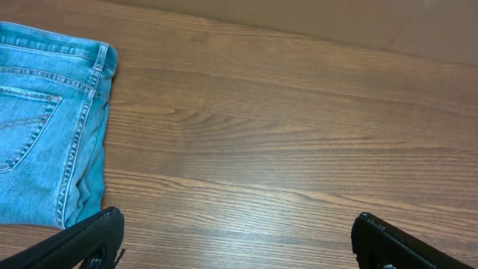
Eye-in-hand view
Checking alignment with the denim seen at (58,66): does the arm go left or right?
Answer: Left.
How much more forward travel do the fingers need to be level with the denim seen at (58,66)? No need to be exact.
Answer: 307 millimetres.
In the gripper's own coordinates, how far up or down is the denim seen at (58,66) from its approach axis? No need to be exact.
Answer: 4 millimetres up.
